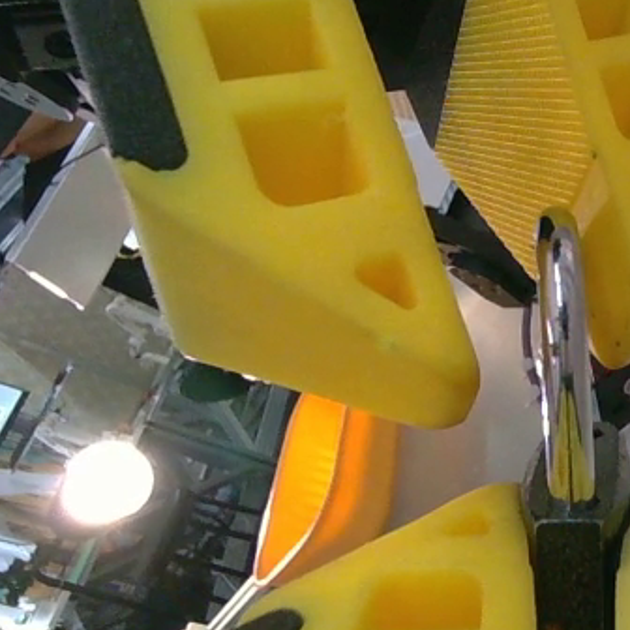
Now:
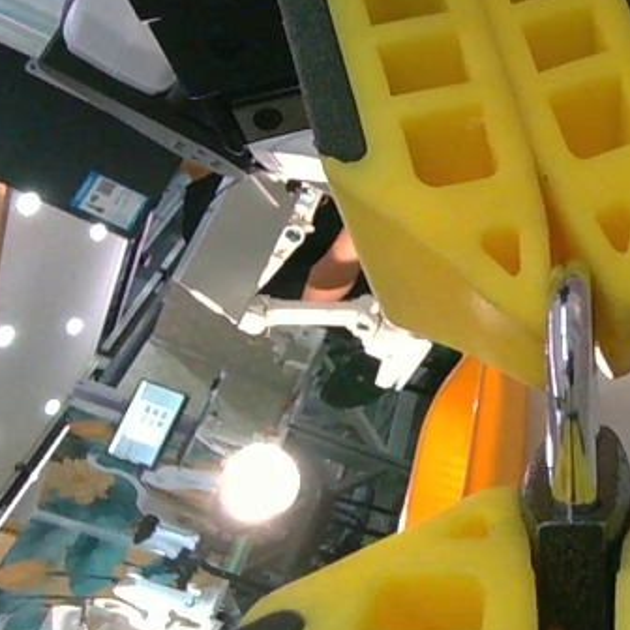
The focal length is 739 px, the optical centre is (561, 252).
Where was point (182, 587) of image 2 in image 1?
[13, 603]
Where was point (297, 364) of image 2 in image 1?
[156, 357]
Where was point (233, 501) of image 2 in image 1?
[75, 505]
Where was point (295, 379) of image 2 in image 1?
[154, 373]
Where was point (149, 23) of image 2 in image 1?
moved
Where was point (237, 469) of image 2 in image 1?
[81, 471]
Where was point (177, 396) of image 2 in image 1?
[13, 392]
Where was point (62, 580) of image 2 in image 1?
out of view
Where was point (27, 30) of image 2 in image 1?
out of view
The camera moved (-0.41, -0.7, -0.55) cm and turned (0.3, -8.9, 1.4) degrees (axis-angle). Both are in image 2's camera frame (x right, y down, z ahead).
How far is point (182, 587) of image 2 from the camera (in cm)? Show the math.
In image 1: (13, 603)
Lens distortion: too large to triangulate
Depth ≈ 269.8 cm
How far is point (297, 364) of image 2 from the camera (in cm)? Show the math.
In image 1: (156, 357)
Lens distortion: small
With the camera's turn undone = (156, 357) rotated by (-0.3, 8.9, -1.4) degrees = (297, 362)
Shift in y = 362 − 364 = -2 px, too small to triangulate
Depth ≈ 379.9 cm
